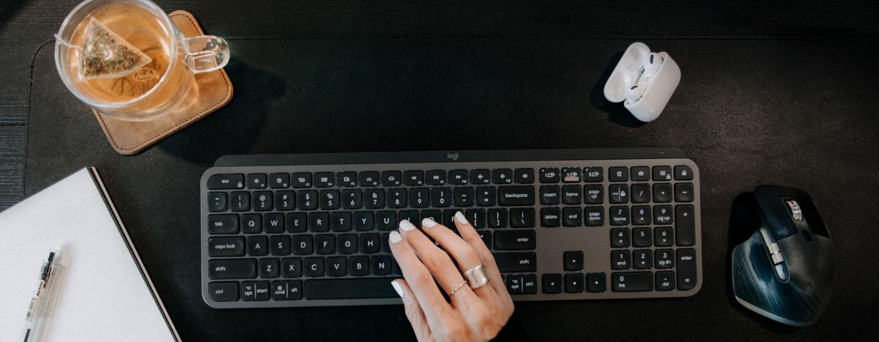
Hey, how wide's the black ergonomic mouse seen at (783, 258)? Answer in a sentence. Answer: I'd put it at 8.5 centimetres.
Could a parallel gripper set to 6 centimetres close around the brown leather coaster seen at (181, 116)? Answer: no
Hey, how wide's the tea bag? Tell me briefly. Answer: roughly 5.0 centimetres
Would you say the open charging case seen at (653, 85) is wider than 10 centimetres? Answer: no
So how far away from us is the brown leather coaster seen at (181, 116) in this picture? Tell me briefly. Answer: Somewhere near 52.0 centimetres.
